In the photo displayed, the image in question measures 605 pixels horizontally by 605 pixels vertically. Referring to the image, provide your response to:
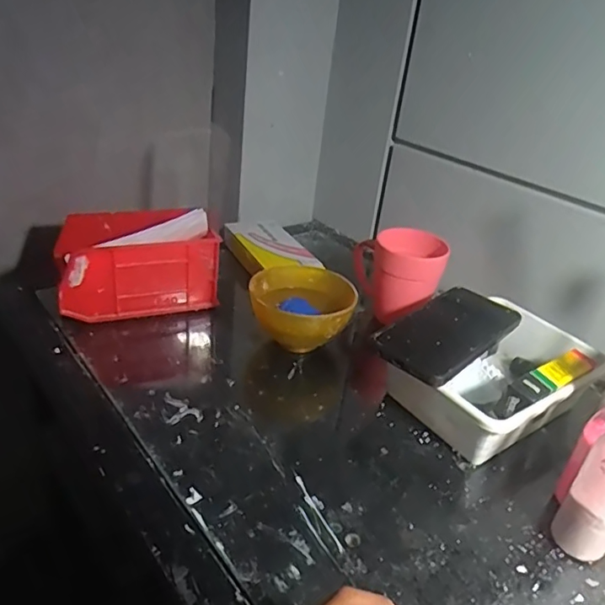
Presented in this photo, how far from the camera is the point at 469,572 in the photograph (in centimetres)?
37.2

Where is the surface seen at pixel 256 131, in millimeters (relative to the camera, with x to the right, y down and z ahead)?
(-64, -237, 752)

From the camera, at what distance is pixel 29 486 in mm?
669

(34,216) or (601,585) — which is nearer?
(601,585)

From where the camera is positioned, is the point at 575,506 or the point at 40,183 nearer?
the point at 575,506

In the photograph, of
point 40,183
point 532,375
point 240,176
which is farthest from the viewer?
point 240,176

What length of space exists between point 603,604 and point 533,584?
0.147 feet

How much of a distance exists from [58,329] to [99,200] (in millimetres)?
274

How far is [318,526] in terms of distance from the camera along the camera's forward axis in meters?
0.39

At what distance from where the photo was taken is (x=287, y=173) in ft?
2.72

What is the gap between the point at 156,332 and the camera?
571 millimetres

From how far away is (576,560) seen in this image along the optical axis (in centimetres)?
38.5

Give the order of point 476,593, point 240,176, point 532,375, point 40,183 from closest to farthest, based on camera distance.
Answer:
point 476,593 → point 532,375 → point 40,183 → point 240,176

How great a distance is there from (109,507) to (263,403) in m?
0.35

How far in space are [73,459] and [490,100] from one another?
0.73 m

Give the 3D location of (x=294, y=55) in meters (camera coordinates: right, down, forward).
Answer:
(-0.011, -0.336, 0.737)

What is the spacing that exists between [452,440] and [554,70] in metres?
0.59

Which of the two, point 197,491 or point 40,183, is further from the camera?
point 40,183

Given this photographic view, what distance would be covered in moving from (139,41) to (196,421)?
1.345ft

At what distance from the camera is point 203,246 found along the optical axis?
57.2cm

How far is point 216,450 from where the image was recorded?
0.44 metres

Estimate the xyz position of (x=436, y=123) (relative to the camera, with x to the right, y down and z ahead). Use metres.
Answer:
(0.186, -0.249, 0.754)

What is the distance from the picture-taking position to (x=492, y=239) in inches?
27.52
